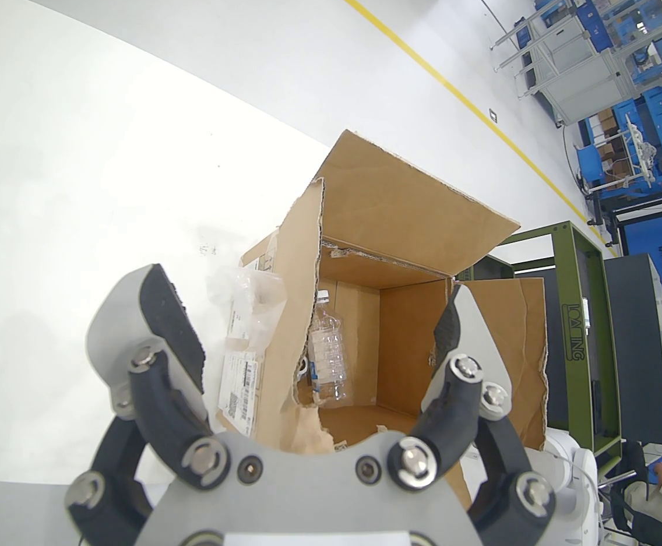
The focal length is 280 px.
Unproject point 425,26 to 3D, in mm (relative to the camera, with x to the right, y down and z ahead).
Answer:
(776, -2007, 2203)

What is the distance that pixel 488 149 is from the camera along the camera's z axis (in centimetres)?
245.1

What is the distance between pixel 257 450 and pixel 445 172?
2239 millimetres

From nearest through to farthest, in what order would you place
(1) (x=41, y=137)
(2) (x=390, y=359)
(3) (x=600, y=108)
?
(1) (x=41, y=137)
(2) (x=390, y=359)
(3) (x=600, y=108)

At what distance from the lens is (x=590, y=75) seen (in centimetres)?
291.3

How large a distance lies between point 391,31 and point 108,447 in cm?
258.9

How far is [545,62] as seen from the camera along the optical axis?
9.680 feet

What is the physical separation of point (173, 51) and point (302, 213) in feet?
4.31

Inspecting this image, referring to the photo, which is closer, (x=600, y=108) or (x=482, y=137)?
(x=482, y=137)

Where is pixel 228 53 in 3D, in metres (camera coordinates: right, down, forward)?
(-0.448, -0.967, 1.159)

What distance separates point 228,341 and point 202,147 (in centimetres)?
30.3

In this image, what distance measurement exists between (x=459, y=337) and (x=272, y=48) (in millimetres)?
1675

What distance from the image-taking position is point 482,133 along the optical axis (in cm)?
243.8

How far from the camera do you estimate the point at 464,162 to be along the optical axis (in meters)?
2.18

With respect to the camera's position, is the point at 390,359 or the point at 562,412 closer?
the point at 390,359

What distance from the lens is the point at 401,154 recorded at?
5.743 feet

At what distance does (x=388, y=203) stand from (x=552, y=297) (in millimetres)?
1129

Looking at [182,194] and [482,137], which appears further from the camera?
[482,137]

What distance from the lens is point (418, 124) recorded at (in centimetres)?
190.4

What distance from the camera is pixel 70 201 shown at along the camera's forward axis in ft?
1.03

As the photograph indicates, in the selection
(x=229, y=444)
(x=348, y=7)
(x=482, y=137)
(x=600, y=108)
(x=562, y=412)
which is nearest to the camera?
(x=229, y=444)

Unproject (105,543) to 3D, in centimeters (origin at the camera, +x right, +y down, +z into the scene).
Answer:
(-5.0, 6.1, 5.3)

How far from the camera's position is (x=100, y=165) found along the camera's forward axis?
0.34 m
